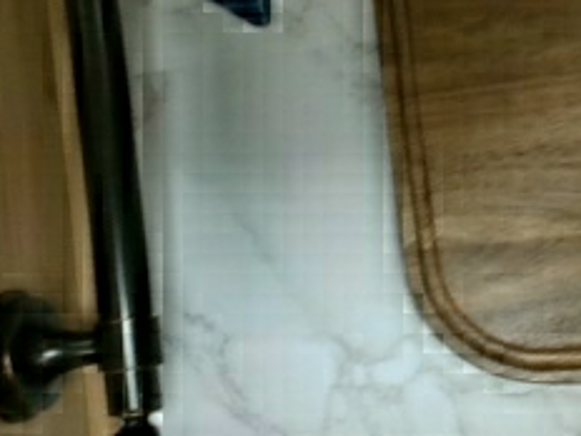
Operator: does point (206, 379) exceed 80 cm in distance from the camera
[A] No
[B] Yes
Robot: [A]
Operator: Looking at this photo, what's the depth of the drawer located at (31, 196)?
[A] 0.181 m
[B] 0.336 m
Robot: [B]
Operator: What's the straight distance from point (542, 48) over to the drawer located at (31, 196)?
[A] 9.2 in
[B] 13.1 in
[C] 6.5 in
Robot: [A]
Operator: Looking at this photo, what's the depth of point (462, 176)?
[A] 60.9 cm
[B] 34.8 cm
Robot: [B]
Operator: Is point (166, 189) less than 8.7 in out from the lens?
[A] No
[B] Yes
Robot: [A]
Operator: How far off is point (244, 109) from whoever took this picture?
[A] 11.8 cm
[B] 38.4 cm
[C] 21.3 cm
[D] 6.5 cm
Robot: [B]
